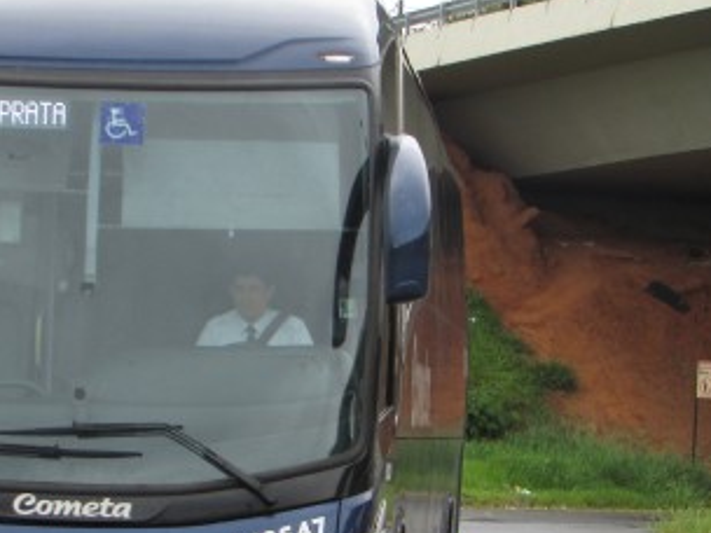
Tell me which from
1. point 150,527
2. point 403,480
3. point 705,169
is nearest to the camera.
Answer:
point 150,527

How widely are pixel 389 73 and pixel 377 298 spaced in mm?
1454

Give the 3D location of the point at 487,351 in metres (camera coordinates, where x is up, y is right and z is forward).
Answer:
(-1.64, 2.53, 46.28)

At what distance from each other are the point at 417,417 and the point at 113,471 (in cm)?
338

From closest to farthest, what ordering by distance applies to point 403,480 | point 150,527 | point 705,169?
1. point 150,527
2. point 403,480
3. point 705,169

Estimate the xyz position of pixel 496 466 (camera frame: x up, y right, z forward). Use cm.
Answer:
(-348, 246, 4189)

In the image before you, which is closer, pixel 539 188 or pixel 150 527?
pixel 150 527

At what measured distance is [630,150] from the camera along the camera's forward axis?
4264cm

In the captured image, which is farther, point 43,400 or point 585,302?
point 585,302

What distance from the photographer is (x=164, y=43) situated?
9.97 meters

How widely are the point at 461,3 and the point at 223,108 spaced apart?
112 feet

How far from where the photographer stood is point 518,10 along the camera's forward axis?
137 feet

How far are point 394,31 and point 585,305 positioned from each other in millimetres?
35935

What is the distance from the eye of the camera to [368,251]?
386 inches

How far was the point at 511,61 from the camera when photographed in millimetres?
42695

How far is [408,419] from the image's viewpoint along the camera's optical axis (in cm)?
1154

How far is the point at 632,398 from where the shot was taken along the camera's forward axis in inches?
1802

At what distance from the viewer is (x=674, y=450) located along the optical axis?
44464 mm

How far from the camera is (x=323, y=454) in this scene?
9411mm

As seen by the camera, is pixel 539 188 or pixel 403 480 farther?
pixel 539 188

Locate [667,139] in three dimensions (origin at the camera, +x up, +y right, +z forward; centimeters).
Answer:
(216, 530, 4135)

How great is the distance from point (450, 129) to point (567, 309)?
14.3 feet

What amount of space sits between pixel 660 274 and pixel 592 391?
379 centimetres
